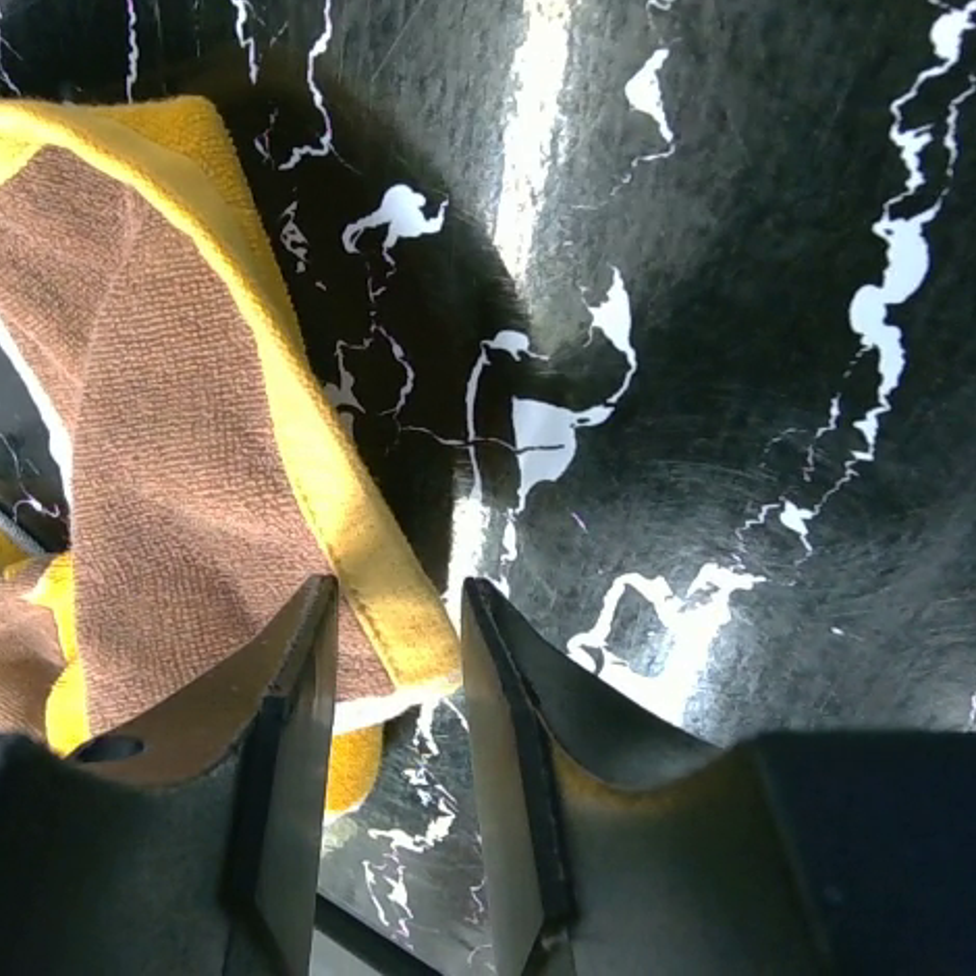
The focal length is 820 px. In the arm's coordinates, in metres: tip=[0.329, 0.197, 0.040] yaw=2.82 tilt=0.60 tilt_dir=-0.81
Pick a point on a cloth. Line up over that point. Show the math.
Cloth: at (104, 233)
Going straight down, the gripper lands at: (397, 592)
Error right in the image ≈ -0.071 m
Error up in the image ≈ 0.052 m
Image right, in the arm's axes = (cos(yaw), sin(yaw)) = (cos(2.82), sin(2.82)) = (-0.949, 0.316)
Image up, in the arm's axes = (-sin(yaw), cos(yaw)) = (-0.316, -0.949)
Move = error right * image right + error up * image up = -0.071 * (-0.949, 0.316) + 0.052 * (-0.316, -0.949) = (0.051, -0.072) m
Goal = tip + move = (0.329, 0.197) + (0.051, -0.072) = (0.380, 0.125) m
Length of the move = sqrt(0.051^2 + (-0.072)^2) = 0.088 m
Lined up already (within 0.02 m)? 0.088 >= 0.02, so no
